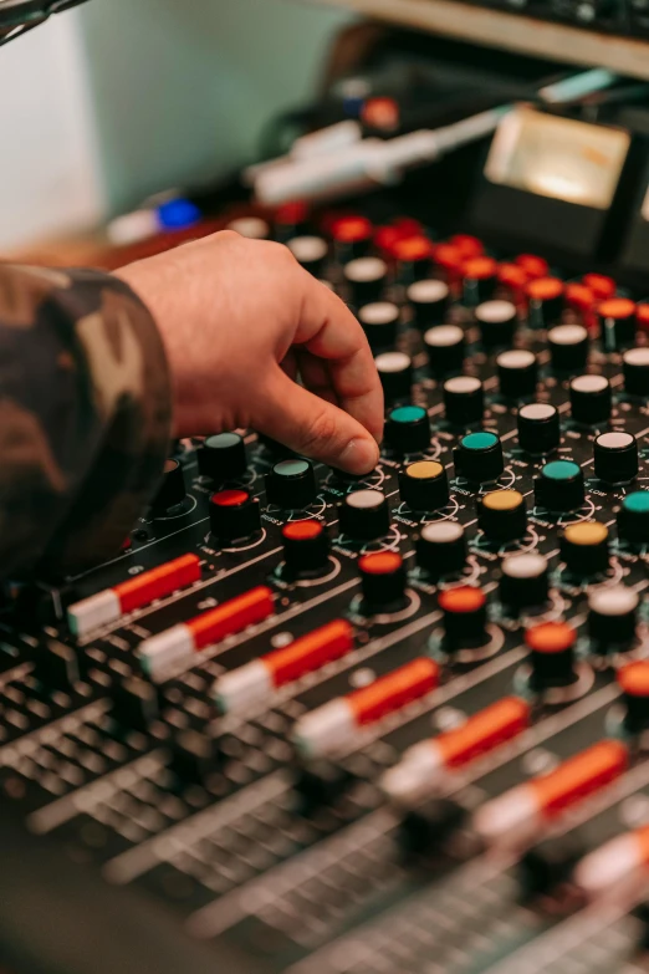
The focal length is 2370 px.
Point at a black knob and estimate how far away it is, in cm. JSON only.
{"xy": [429, 826], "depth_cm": 61.0}
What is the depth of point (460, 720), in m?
0.65
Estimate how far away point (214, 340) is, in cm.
73.4
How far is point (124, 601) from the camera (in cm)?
71.4
